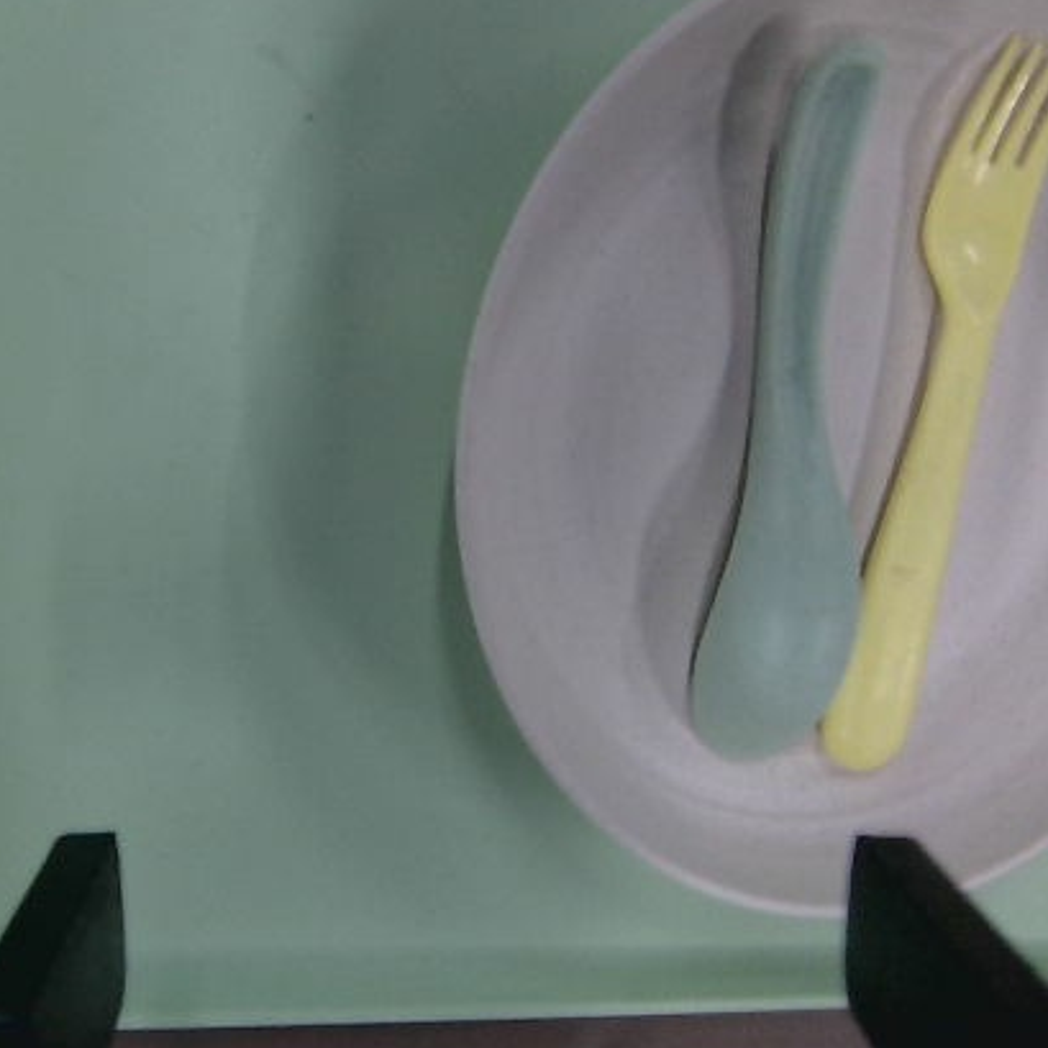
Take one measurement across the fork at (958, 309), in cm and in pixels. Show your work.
Actual span: about 16.8 cm
Endpoints: (841, 764), (1029, 40)
Span in the image = sqrt((1029 - 841)^2 + (764 - 40)^2) = 748 px
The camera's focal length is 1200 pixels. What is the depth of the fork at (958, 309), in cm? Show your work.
Depth = focal length * actual span / span in the image = 1200 * 16.8 / 748 = 27.0 cm
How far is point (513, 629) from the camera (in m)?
0.250
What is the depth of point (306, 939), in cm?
25.3
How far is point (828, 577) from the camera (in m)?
0.275
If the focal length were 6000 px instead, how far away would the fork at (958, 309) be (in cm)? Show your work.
Depth = focal length * actual span / span in the image = 6000 * 16.8 / 748 = 134.8 cm
